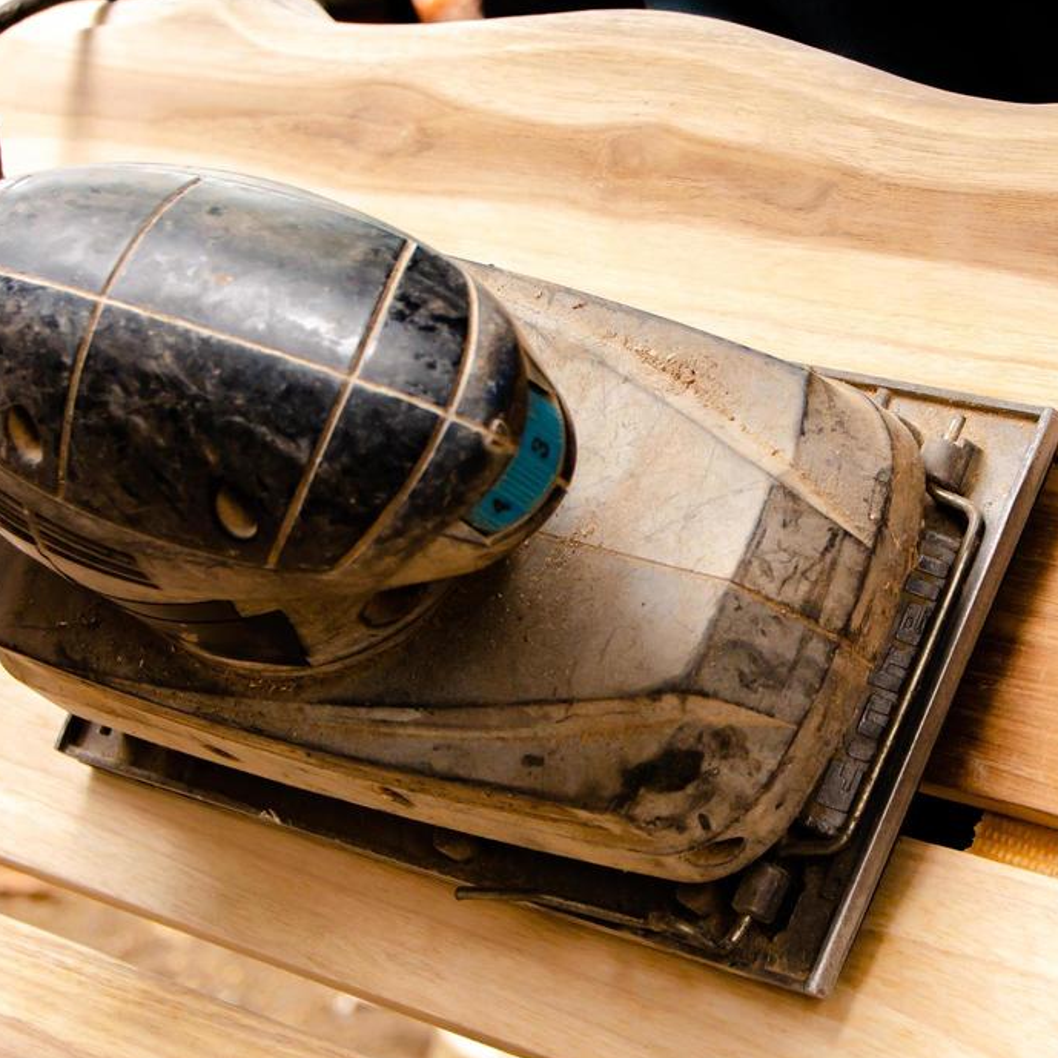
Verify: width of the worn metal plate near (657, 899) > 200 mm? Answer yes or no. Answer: No.
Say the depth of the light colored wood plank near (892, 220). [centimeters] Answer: 54.4 cm.
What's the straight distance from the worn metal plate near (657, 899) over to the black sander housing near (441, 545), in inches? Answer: 3.7 in.
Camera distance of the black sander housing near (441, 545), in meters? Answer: 0.441 m.
